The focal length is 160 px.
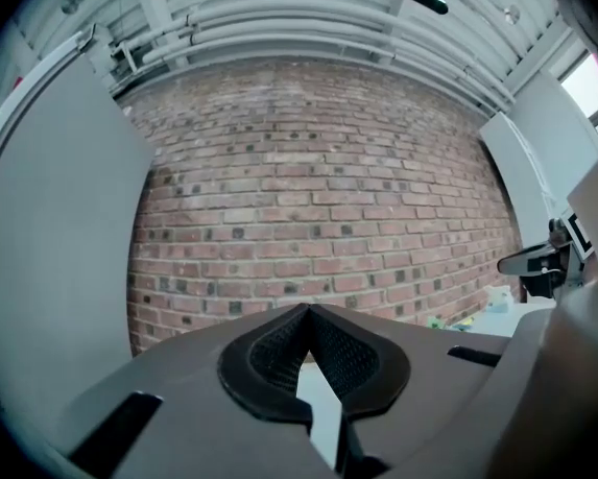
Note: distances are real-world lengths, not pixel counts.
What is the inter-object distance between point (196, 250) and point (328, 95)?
965 millimetres

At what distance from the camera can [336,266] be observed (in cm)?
49.4

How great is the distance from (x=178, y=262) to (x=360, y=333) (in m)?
0.60

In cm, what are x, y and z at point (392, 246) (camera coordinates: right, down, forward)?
(33.2, 2.9, 51.2)

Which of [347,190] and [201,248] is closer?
[201,248]

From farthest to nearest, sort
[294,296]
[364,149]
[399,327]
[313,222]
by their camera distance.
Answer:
1. [364,149]
2. [313,222]
3. [294,296]
4. [399,327]

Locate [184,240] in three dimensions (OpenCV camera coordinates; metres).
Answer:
(-0.403, 0.009, 0.489)

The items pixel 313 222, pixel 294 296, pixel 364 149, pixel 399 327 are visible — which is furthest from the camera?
pixel 364 149

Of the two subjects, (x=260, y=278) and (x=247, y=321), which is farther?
(x=260, y=278)

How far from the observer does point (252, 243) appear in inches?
19.59

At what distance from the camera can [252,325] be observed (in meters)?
0.08

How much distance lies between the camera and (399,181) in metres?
0.56

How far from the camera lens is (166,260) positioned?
47.3cm

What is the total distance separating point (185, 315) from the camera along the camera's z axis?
442 mm

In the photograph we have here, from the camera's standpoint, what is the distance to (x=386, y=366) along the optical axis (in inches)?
1.80

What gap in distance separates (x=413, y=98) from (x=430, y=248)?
1076mm

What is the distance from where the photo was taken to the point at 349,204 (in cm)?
53.5

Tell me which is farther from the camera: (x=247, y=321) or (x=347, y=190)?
(x=347, y=190)

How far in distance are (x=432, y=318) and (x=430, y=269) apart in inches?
7.52

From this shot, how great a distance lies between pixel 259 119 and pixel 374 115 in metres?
0.58

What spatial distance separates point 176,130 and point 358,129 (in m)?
0.90

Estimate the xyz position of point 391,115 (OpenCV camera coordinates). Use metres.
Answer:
(0.512, -0.678, 0.643)

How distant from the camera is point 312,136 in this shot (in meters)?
0.58
